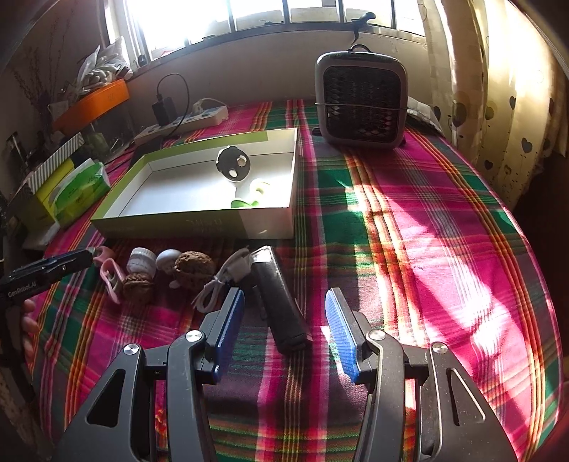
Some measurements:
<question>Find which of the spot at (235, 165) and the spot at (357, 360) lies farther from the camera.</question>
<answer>the spot at (235, 165)</answer>
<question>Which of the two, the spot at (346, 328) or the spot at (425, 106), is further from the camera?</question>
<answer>the spot at (425, 106)</answer>
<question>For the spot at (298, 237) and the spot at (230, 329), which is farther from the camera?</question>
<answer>the spot at (298, 237)</answer>
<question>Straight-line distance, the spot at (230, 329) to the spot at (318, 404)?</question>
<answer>69 mm</answer>
